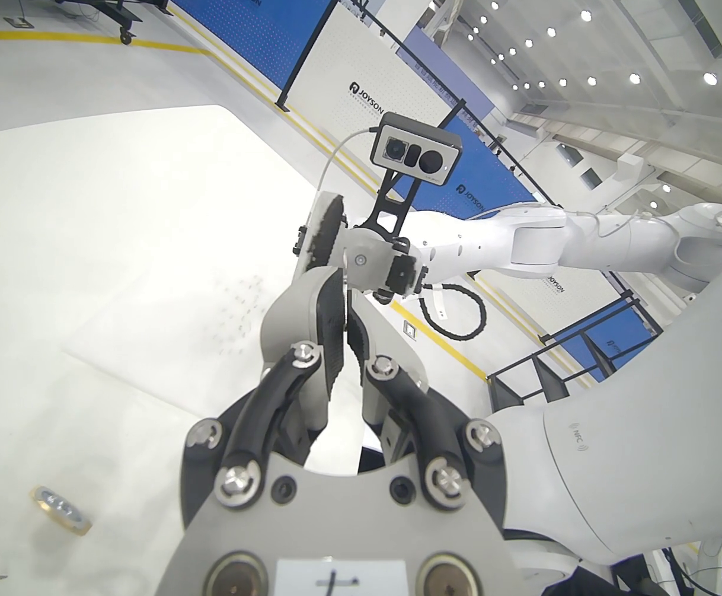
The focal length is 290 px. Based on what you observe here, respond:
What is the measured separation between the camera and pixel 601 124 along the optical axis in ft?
19.04

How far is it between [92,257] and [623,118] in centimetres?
833.0

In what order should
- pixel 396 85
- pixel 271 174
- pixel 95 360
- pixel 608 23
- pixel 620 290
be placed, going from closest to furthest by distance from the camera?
pixel 95 360 → pixel 271 174 → pixel 396 85 → pixel 620 290 → pixel 608 23

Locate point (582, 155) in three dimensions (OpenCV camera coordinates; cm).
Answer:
(458.2, -294.0, 569.8)

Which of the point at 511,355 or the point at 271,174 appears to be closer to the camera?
the point at 271,174

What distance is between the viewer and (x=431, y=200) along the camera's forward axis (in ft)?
10.11

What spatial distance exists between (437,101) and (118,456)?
10.430ft

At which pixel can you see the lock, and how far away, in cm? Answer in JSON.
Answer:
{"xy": [59, 508], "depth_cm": 13.9}

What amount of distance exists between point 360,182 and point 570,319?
315.6 cm

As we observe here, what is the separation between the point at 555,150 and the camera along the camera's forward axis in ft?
18.77

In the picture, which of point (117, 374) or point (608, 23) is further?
point (608, 23)

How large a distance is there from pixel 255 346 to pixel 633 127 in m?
8.03

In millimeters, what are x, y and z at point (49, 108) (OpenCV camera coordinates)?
(-1353, -824, 1032)

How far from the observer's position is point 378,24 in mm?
2246

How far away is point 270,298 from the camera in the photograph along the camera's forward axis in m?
0.42

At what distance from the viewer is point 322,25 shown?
2331 mm

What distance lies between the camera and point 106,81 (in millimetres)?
1345

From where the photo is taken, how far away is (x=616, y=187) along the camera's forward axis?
523.1cm
